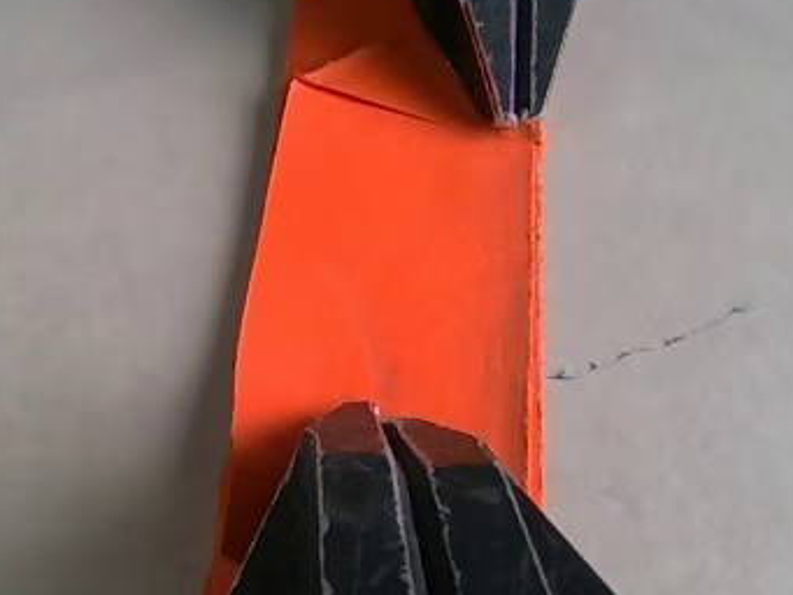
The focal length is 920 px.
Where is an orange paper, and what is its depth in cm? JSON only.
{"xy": [394, 296], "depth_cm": 11.7}
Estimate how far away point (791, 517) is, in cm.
11.0
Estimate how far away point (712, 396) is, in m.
0.12
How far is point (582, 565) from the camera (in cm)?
7.1
